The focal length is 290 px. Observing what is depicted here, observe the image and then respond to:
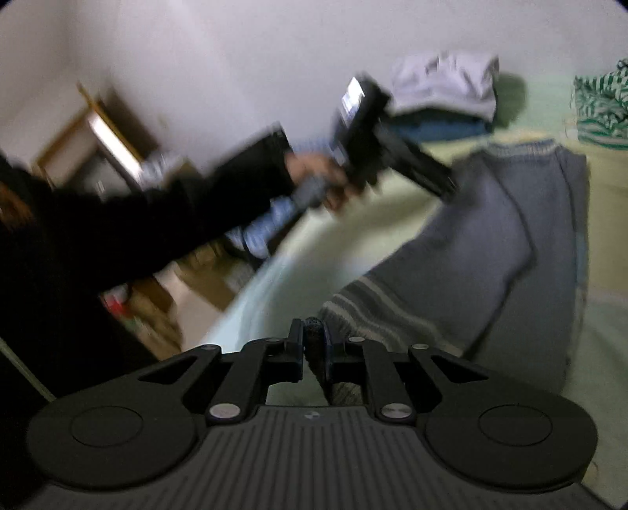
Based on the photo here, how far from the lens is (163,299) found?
2615mm

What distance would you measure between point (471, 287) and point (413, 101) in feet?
1.19

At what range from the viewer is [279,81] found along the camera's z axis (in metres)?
0.86

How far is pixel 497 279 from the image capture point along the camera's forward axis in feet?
0.81

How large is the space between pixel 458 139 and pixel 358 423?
0.53 metres

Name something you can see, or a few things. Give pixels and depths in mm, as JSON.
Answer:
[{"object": "grey sweater", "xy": [522, 251], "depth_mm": 242}]

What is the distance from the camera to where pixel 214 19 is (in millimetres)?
736

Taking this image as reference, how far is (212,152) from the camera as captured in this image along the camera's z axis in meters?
1.54

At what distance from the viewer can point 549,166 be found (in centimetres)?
28.5

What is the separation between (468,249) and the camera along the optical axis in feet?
0.97

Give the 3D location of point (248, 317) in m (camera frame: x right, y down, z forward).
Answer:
(-0.107, 0.107, 0.486)

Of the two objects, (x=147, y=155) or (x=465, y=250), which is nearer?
(x=465, y=250)

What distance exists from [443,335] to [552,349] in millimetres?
108

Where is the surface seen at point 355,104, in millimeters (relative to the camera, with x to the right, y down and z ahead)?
(47, -163, 286)

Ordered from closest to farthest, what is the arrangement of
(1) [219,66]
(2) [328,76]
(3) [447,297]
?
(3) [447,297] < (2) [328,76] < (1) [219,66]

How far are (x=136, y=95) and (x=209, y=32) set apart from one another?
1092mm

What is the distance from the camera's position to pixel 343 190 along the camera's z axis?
0.36 m

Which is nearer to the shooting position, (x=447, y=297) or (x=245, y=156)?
(x=447, y=297)
